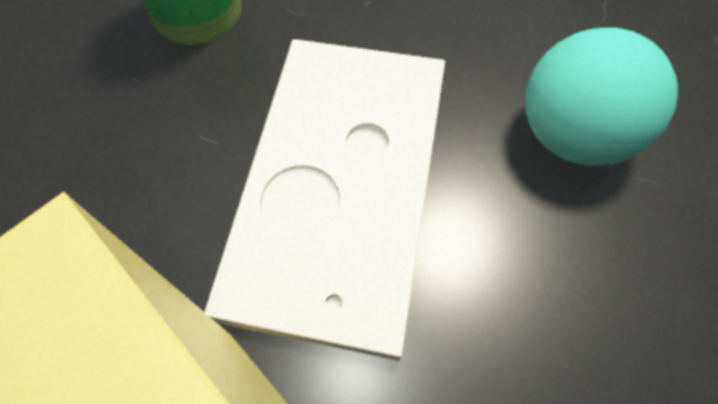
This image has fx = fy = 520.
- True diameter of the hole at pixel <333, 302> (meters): 0.008 m
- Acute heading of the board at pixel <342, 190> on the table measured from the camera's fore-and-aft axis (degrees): 10 degrees
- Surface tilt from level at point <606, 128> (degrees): 62 degrees
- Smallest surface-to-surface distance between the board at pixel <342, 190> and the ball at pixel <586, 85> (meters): 0.045 m
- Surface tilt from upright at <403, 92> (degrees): 90 degrees
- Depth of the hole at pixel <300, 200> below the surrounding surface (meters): 0.004 m
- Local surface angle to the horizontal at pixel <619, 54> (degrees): 7 degrees
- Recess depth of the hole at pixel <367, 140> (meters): 0.006 m
